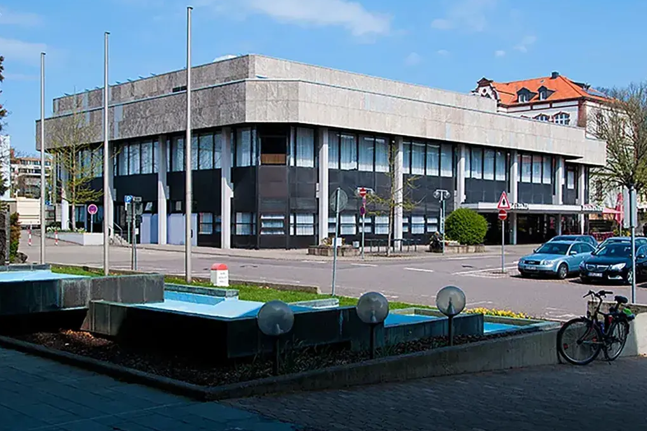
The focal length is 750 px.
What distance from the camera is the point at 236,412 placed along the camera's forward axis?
21.8 feet

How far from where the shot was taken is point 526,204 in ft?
195

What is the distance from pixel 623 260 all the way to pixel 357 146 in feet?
82.3

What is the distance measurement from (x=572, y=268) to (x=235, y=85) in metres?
23.6

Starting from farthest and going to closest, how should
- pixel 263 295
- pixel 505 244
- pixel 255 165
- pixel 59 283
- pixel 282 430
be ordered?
pixel 505 244, pixel 255 165, pixel 263 295, pixel 59 283, pixel 282 430

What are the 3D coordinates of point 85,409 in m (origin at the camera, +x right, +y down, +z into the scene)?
(-2.14, 1.74, 6.74)

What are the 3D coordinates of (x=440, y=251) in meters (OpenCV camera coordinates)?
(6.92, 2.14, 44.20)

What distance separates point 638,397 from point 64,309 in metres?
8.35

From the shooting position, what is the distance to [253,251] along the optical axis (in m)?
43.2

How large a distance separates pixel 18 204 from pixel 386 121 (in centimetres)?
4453

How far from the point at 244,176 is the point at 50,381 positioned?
1502 inches

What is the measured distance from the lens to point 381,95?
48.7 m

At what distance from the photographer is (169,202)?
51022 millimetres

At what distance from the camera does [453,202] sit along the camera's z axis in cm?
5584

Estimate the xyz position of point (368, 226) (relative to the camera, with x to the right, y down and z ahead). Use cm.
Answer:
(295, 71, 4917)

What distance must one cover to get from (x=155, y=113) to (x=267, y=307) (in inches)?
1745

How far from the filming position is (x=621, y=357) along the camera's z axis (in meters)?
13.3

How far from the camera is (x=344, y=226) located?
47.8 metres

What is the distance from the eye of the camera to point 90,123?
5732 centimetres

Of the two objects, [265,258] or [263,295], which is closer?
[263,295]

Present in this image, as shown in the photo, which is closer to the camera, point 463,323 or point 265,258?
point 463,323

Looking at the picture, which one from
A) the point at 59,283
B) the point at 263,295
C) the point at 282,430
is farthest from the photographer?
the point at 263,295

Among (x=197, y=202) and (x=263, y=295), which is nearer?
(x=263, y=295)
